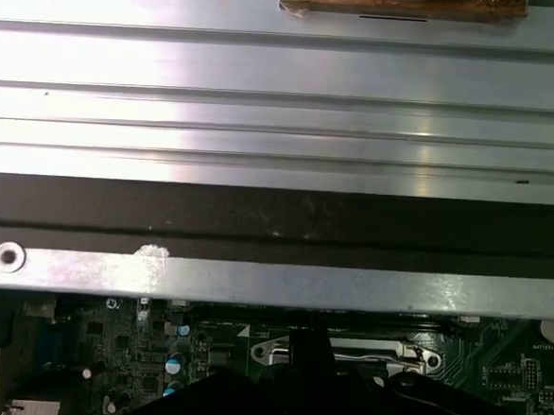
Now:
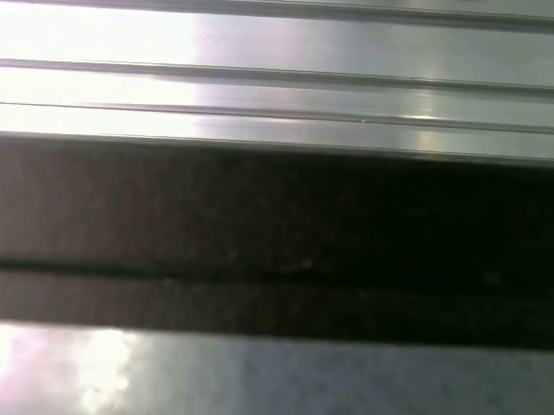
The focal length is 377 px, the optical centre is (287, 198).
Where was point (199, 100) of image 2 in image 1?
[267, 121]
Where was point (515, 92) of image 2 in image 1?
[537, 116]
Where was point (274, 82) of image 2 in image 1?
[331, 106]
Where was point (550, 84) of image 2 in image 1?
out of view
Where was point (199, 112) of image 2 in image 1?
[266, 131]
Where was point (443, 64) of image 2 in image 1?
[476, 92]
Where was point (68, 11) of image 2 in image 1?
[154, 44]
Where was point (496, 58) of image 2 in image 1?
[521, 86]
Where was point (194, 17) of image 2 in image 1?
[262, 49]
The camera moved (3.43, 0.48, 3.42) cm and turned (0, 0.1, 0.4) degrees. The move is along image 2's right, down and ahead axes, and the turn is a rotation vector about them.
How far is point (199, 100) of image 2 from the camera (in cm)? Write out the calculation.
Same point in image 1: (267, 121)
Lens distortion: small
Without the rotation = (267, 121) rotated by (0, -0.1, -0.4) degrees = (266, 121)
Disparity in x = 266 - 199 = 67 px
Pixels from centre = 266 - 287 = -21 px
Depth = (focal length * move right - pixels from centre * move ahead) / disparity = (377 * 3.43 - (-21) * 3.42) / 67 = (1293.11 - (-71.82)) / 67 = 1364.93 / 67 = 20.4 cm
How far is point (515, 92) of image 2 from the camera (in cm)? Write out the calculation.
Same point in image 1: (537, 116)
Lens distortion: small
Without the rotation = (537, 116) rotated by (0, -0.1, -0.4) degrees = (535, 114)
Disparity in y = 114 - 92 = 22 px
Pixels from centre = 114 - 198 = -84 px
Depth = (focal length * move down - pixels from centre * move ahead) / disparity = (377 * 0.48 - (-84) * 3.42) / 22 = (180.96 - (-287.28)) / 22 = 468.24 / 22 = 21.3 cm
